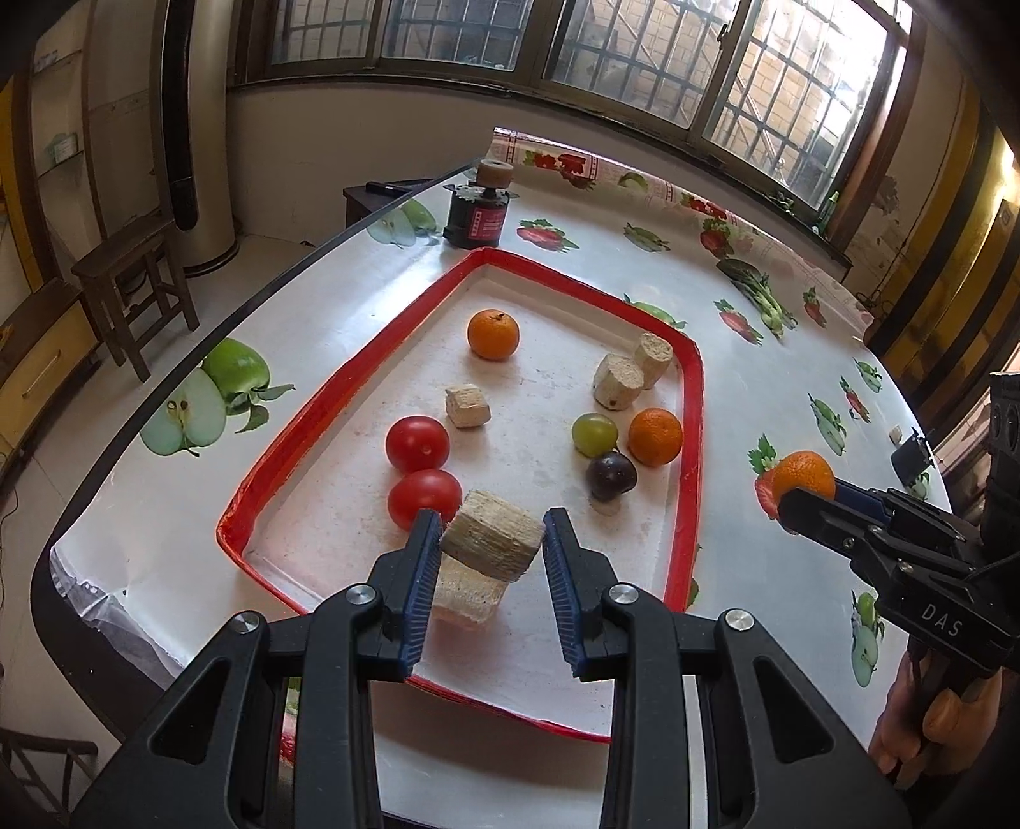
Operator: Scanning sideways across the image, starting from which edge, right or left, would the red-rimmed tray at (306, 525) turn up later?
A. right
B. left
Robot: A
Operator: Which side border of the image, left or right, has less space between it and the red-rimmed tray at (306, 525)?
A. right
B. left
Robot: B
